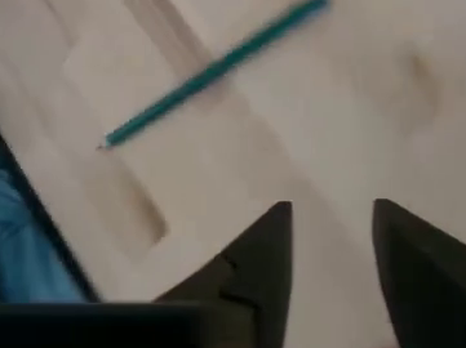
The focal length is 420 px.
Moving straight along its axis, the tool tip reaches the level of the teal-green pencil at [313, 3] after 10.4 centimetres.
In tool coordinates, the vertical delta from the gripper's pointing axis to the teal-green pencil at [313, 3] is 5.0 centimetres up.
